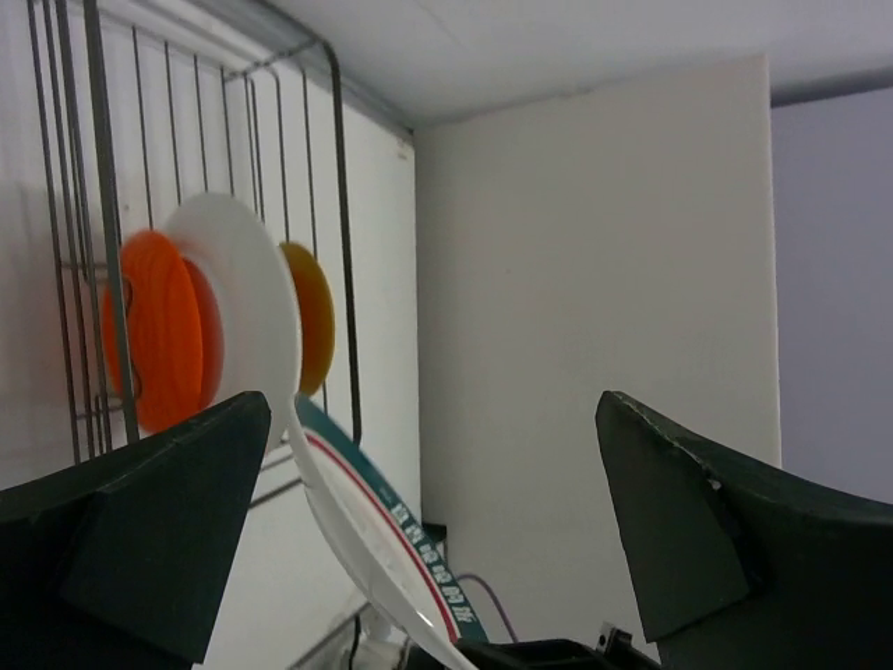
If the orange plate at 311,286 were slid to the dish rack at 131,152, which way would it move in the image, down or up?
Up

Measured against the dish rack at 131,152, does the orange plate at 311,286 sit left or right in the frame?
Right

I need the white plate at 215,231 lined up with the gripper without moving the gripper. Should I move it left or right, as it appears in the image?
Right

